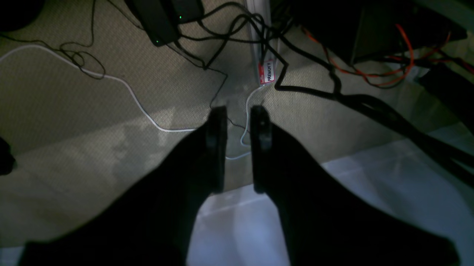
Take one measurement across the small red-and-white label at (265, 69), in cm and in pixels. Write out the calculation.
Physical size ≈ 5.0 cm
Edges: (265, 61), (267, 82)
Apparent size = √((267 - 265)² + (82 - 61)²) = 21 px
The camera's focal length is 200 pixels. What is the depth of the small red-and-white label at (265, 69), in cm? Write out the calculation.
Depth = focal length · physical size / apparent size = 200 · 5.0 / 21 = 47.6 cm
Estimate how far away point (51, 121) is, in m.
0.465
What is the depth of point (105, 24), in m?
0.356
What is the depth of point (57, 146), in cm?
51.6
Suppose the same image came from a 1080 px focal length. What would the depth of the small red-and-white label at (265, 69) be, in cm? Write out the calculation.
Depth = focal length · physical size / apparent size = 1080 · 5.0 / 21 = 257.1 cm
